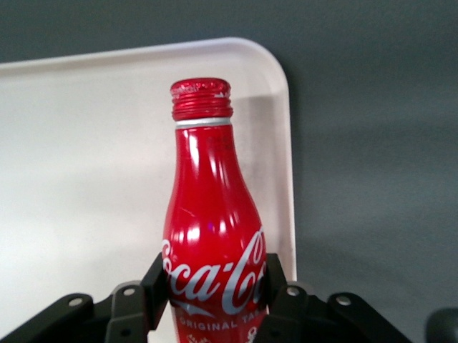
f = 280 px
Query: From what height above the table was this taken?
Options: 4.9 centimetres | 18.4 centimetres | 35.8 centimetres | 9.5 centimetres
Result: 18.4 centimetres
